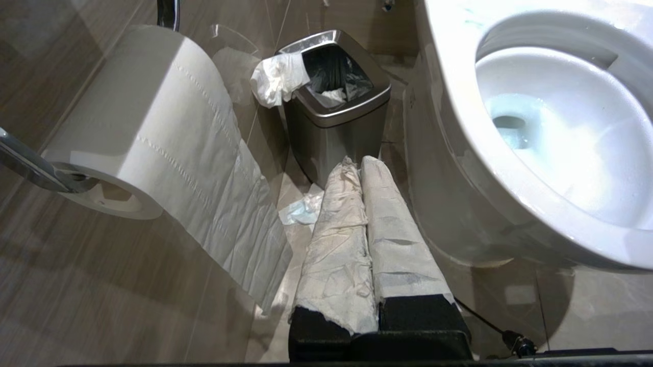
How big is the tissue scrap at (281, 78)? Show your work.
Actual size ≈ 10.7 cm
Endpoints: (251, 88), (305, 71)
Size in the image = √((305 − 251)² + (88 − 71)²) = 57 px
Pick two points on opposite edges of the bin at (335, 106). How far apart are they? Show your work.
Actual size ≈ 22.3 cm
Endpoints: (286, 116), (389, 97)
Size in the image = √((389 − 286)² + (116 − 97)²) = 105 px
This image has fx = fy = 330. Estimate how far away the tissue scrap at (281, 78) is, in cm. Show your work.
Depth = focal length × actual size / size in the image = 330 × 10.7 / 57 = 61.9 cm
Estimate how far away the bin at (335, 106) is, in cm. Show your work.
Depth = focal length × actual size / size in the image = 330 × 22.3 / 105 = 70.1 cm
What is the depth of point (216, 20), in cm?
43.6
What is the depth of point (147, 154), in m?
0.176
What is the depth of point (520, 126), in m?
0.663
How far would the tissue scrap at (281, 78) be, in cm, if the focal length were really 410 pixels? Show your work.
Depth = focal length × actual size / size in the image = 410 × 10.7 / 57 = 77.0 cm
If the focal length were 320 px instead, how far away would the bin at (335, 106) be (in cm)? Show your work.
Depth = focal length × actual size / size in the image = 320 × 22.3 / 105 = 68.0 cm
